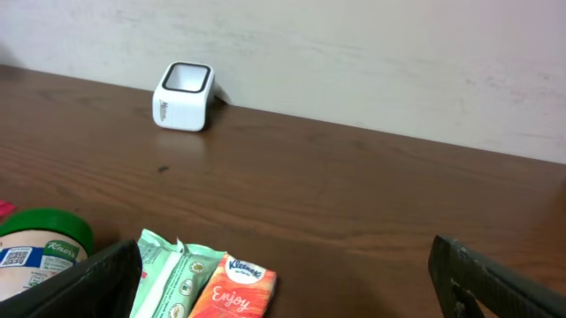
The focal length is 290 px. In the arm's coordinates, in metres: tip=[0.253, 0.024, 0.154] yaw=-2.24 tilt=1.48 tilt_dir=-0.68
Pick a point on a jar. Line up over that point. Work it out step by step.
Jar: at (46, 235)
Where the gripper would land: below the picture
Offset right in the picture: about -0.162 m
Offset up in the picture: about 0.086 m
Picture right, in the arm's axes = (cos(yaw), sin(yaw)) = (cos(-2.24), sin(-2.24)) = (-0.620, -0.784)
Picture up, in the arm's axes = (-sin(yaw), cos(yaw)) = (0.784, -0.620)
Move = offset right * picture right + offset up * picture up = -0.162 * (-0.620, -0.784) + 0.086 * (0.784, -0.620) = (0.168, 0.074) m
New position = tip + move = (0.253, 0.024) + (0.168, 0.074) = (0.421, 0.098) m
Length of the move = sqrt(0.168^2 + 0.074^2) = 0.184 m
Lined up before the move (within 0.02 m)? 0.184 >= 0.02, so no
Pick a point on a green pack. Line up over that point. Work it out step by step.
Green pack: at (179, 264)
Where the gripper would land: below the picture
Offset right in the picture: about -0.071 m
Offset up in the picture: about 0.098 m
Picture right, in the arm's axes = (cos(yaw), sin(yaw)) = (cos(-2.24), sin(-2.24)) = (-0.620, -0.784)
Picture up, in the arm's axes = (-sin(yaw), cos(yaw)) = (0.784, -0.620)
Move = offset right * picture right + offset up * picture up = -0.071 * (-0.620, -0.784) + 0.098 * (0.784, -0.620) = (0.121, -0.005) m
New position = tip + move = (0.253, 0.024) + (0.121, -0.005) = (0.374, 0.019) m
Length of the move = sqrt(0.121^2 + (-0.005)^2) = 0.121 m
Lined up before the move (within 0.02 m)? 0.121 >= 0.02, so no
